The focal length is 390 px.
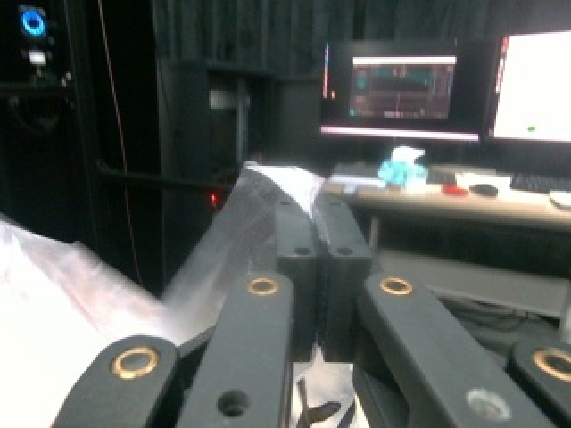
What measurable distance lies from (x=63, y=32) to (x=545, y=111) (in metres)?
1.579

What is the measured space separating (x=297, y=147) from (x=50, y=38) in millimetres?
1140

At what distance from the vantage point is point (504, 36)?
127.1 centimetres

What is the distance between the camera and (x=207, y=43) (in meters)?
2.054

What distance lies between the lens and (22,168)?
125.9cm

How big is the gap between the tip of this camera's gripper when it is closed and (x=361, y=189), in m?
1.112

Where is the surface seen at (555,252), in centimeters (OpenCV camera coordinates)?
(102.2, 14.5, 148.3)

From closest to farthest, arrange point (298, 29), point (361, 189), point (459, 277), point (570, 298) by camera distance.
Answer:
point (361, 189), point (570, 298), point (459, 277), point (298, 29)

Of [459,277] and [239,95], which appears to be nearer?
[459,277]

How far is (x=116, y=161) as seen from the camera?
1.415 metres

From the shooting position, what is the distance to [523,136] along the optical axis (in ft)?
4.335

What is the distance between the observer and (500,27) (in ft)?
5.256

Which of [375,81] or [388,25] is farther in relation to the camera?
[388,25]

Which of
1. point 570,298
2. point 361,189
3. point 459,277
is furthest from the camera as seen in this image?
point 459,277

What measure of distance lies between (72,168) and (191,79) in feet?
1.813

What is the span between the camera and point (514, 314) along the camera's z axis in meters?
1.788

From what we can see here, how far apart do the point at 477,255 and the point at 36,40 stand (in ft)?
5.796

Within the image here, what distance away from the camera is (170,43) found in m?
2.116

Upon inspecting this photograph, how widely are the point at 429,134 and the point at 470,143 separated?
145 mm

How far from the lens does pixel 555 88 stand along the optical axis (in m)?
1.240

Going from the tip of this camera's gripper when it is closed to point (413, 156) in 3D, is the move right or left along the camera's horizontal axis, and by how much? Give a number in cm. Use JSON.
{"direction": "right", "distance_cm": 40.7}

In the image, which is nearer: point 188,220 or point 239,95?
point 188,220

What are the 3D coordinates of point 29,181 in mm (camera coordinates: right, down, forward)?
(-870, -112, 1288)

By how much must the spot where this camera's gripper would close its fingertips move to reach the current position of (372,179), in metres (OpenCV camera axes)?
(0.284, -0.124, 1.202)

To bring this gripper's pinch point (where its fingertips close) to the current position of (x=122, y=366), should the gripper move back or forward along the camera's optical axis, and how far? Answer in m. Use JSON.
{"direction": "back", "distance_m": 0.057}

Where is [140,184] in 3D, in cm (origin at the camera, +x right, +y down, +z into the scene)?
(-48.3, -9.8, 127.4)

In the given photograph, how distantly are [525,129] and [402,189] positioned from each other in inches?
19.52
